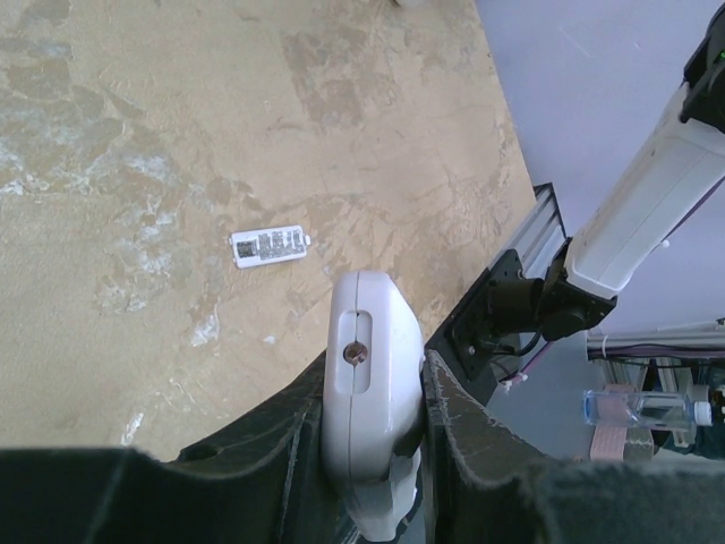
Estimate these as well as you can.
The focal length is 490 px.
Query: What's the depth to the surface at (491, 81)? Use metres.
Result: The depth is 0.655m.
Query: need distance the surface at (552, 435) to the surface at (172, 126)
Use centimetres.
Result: Roughly 62.5cm in a straight line.
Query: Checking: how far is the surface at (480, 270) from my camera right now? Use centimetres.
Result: Looks like 57.5cm.
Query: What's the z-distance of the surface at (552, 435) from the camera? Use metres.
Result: That's 0.675m.
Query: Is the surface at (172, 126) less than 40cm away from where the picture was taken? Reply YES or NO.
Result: YES
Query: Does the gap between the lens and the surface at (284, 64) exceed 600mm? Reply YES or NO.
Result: NO
